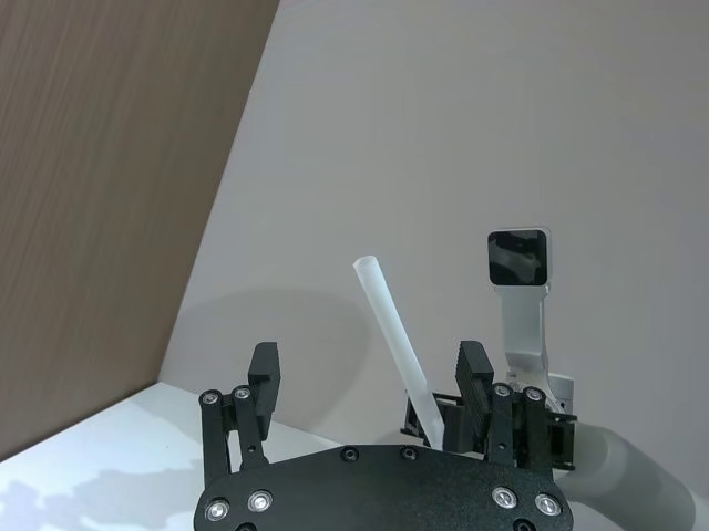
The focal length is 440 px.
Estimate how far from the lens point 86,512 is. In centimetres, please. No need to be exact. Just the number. 40
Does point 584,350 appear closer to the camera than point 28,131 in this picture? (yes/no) no
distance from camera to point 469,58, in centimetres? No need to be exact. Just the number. 69
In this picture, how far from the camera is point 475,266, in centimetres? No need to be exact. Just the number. 70
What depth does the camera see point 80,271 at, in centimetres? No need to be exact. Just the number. 45
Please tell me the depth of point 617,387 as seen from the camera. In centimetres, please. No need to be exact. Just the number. 65
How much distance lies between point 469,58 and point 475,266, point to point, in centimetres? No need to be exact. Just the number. 33
